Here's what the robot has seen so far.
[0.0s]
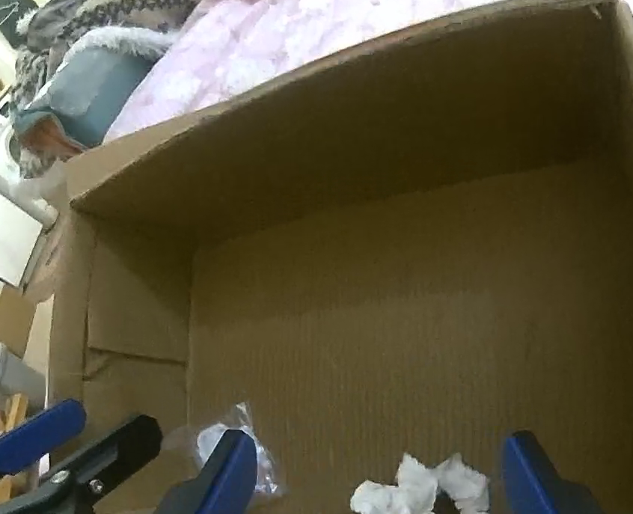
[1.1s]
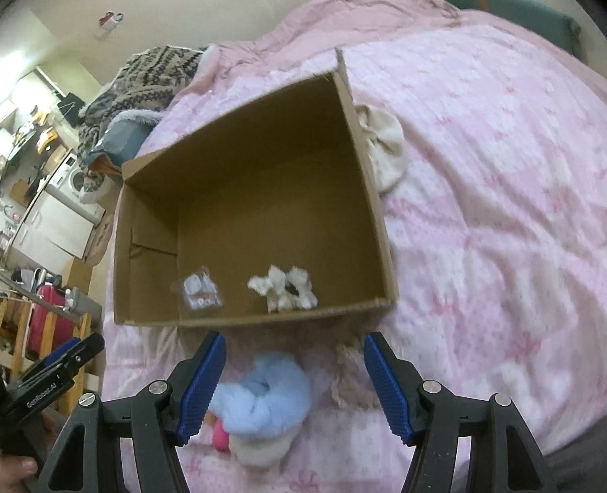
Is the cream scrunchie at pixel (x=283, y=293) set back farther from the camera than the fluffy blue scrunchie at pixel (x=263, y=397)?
yep
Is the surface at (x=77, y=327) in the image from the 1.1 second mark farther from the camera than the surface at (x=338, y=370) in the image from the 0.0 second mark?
yep
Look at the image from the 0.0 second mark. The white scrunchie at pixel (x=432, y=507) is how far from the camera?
about 0.159 meters
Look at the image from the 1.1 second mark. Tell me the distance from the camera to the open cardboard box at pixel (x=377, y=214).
about 0.144 meters
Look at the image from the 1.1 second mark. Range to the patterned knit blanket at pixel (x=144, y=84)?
about 0.649 meters
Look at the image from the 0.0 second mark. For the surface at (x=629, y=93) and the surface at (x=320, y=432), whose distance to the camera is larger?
the surface at (x=320, y=432)
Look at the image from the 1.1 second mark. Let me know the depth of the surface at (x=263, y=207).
about 0.299 meters
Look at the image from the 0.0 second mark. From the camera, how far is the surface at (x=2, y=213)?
about 2.321 meters
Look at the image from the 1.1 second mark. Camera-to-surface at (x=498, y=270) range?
about 0.179 meters
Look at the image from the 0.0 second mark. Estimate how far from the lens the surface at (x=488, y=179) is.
about 0.216 meters
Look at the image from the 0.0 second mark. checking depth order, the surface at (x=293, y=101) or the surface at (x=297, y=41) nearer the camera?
the surface at (x=293, y=101)
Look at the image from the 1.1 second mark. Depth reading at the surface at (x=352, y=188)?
about 0.260 meters
